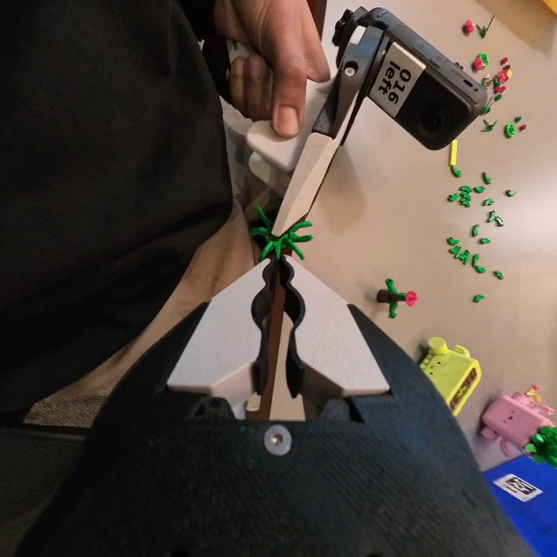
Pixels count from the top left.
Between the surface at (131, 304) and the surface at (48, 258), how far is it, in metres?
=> Somewhere around 0.086 m.
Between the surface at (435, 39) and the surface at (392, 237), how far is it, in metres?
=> Somewhere around 0.253 m.
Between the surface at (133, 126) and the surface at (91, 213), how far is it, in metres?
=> Somewhere around 0.052 m.
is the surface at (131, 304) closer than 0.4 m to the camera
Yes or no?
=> Yes
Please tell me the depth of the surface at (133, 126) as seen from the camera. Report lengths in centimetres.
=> 12.5 cm, roughly.
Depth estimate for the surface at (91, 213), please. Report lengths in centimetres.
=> Depth: 12.3 cm.
